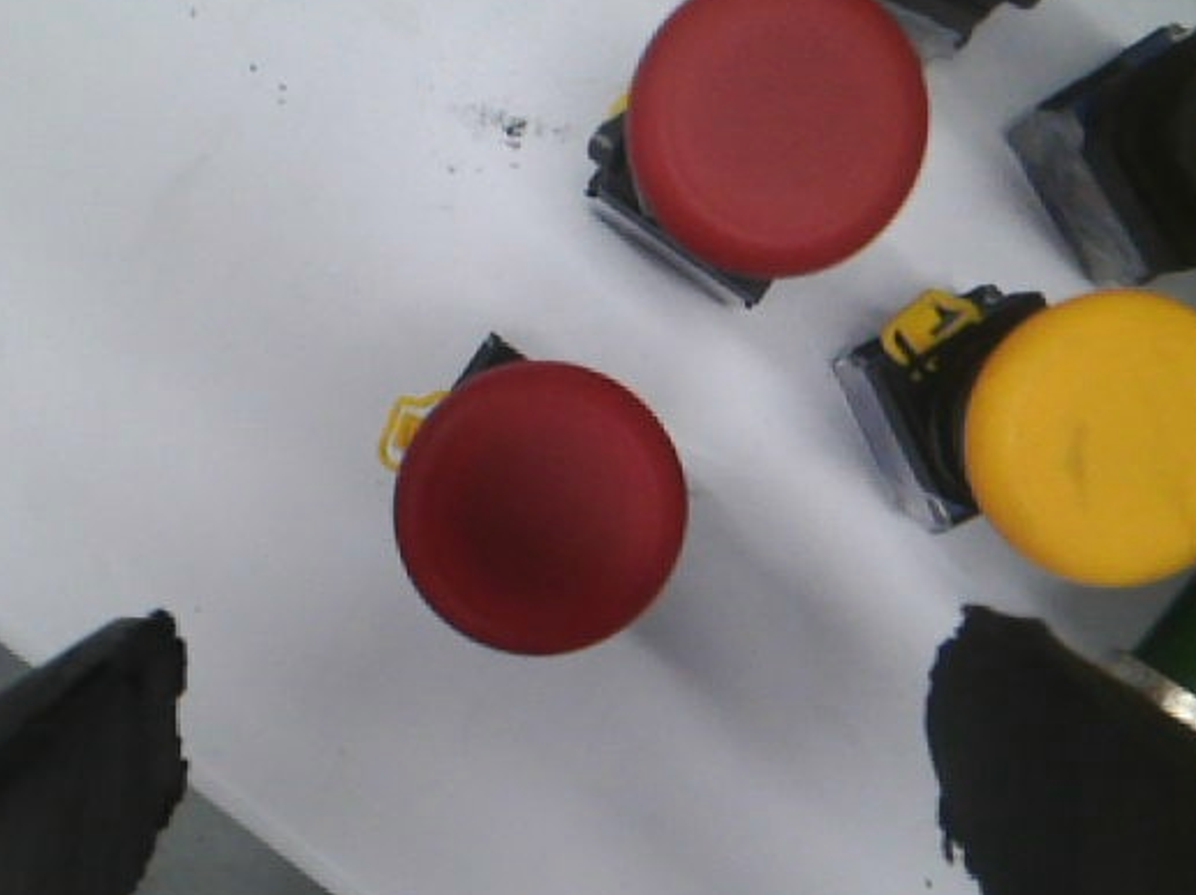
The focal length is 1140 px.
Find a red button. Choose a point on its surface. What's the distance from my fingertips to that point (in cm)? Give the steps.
Where the fingertips would meet: pixel (562, 760), depth ≈ 11.6 cm
Red button: pixel (542, 507), depth ≈ 14.7 cm
Ahead = object depth - fingertip depth = 14.7 - 11.6 = 3.1 cm
Right of the fingertips ≈ -0.3 cm
Down from the fingertips ≈ -2.4 cm
Total distance = √(ahead² + right² + down²) = √(3.1² + (-0.3)² + (-2.4)²) = 3.9 cm
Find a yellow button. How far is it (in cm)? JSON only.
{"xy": [1109, 433], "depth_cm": 14.7}
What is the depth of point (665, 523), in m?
0.15
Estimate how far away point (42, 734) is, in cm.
8.6
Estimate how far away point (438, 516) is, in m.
0.15
